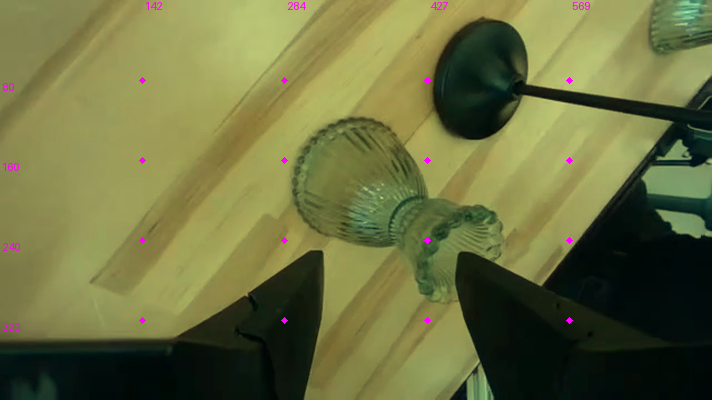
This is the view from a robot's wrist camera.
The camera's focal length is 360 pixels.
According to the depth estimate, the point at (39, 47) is 0.121 m from the camera.
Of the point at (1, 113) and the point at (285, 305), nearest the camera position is the point at (285, 305).
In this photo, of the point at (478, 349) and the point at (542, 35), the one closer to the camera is the point at (478, 349).
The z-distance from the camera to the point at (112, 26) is 0.128 m.
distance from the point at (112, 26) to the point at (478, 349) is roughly 0.160 m
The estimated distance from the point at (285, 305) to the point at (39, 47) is 0.129 m.
